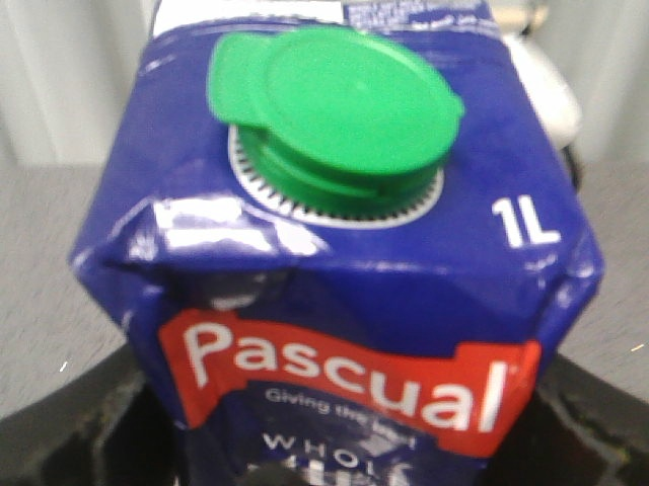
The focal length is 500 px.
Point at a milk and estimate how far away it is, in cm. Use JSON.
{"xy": [335, 254], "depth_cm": 5.6}
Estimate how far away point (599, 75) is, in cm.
51.3
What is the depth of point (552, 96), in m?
0.324
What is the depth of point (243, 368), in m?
0.068
